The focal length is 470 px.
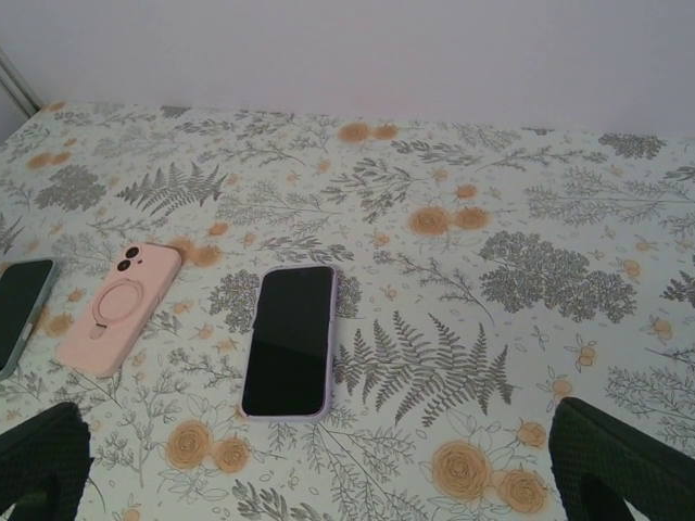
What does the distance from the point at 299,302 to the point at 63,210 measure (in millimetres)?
392

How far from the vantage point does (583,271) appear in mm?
416

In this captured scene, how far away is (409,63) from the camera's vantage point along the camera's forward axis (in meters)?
0.529

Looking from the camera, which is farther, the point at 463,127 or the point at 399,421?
the point at 463,127

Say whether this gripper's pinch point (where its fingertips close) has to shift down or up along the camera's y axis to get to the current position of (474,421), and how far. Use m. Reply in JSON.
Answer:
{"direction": "down", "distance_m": 0.085}

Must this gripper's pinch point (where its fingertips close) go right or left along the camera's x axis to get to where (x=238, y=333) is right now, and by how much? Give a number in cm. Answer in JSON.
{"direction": "left", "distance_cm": 9.8}

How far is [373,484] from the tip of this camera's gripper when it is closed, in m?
0.273

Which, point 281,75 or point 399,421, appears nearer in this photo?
point 399,421

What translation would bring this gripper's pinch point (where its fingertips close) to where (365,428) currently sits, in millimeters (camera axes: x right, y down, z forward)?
(18, 95, 266)

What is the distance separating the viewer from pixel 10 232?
0.589m

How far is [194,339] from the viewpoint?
43.7 cm

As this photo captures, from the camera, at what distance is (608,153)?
0.498 meters

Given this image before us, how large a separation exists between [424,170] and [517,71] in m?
0.136

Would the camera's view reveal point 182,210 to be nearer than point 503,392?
No

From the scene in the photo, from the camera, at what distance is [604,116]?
50.5 cm

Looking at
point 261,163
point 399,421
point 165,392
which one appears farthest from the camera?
point 261,163

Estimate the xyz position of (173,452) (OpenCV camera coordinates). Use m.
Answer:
(-0.143, 0.158, 0.371)

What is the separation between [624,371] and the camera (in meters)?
0.359

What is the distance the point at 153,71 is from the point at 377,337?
21.14 inches

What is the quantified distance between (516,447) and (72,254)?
20.36 inches

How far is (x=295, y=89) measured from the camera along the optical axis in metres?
0.611

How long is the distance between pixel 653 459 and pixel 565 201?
44.0cm

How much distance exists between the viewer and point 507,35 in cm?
47.2

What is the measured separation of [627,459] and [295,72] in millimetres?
592

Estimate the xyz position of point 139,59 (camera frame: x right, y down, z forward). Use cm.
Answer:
(-30.5, -29.5, 66.1)

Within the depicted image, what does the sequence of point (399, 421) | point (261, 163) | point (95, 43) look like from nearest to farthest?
point (399, 421)
point (261, 163)
point (95, 43)

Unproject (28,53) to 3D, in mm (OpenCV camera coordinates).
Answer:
(-530, -344, 734)
